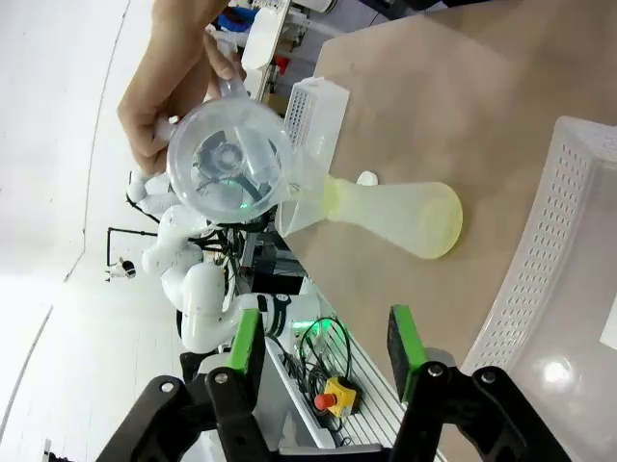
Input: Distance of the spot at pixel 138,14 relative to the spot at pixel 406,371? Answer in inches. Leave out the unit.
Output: 196.4
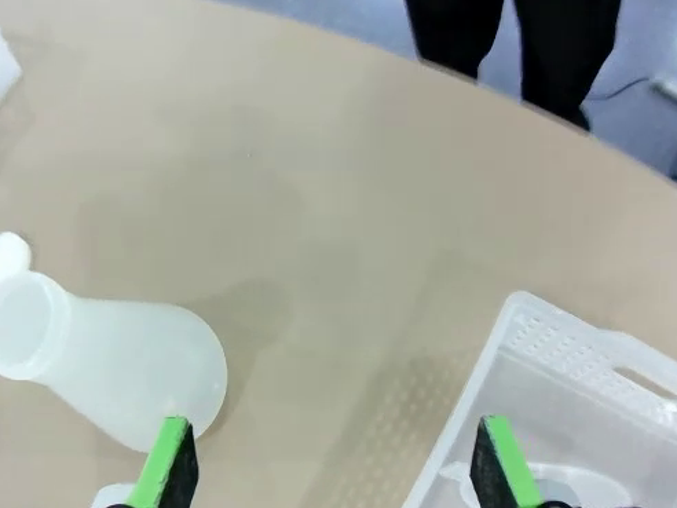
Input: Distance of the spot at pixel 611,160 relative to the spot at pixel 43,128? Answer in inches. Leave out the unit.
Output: 21.4
